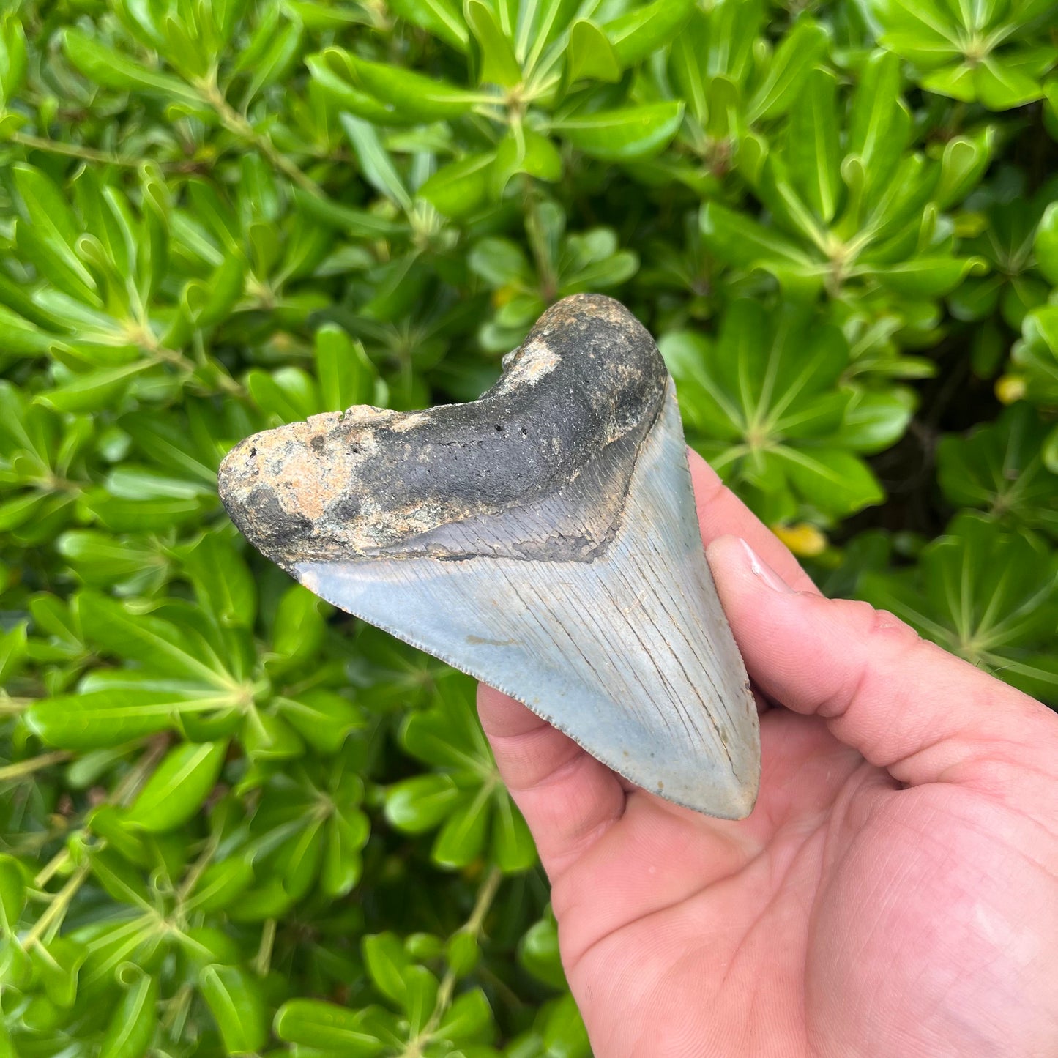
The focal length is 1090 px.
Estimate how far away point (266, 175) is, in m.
0.404
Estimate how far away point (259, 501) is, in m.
0.296
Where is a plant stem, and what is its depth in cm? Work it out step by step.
Position in the image: (71, 150)
Endpoints: (9, 138), (138, 164)
Span in the image = √((138 - 9)² + (164 - 138)²) = 132 px
True span ≈ 5.0 cm
Depth = focal length · true span / span in the image = 1090 · 5.0 / 132 = 41.3 cm
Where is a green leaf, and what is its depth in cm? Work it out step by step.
Position in the image: (114, 714)
Endpoints: (30, 725), (231, 699)
Span in the image = √((231 - 30)² + (725 - 699)²) = 203 px
True span ≈ 6.6 cm
Depth = focal length · true span / span in the image = 1090 · 6.6 / 203 = 35.4 cm
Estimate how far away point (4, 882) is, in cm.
34.8
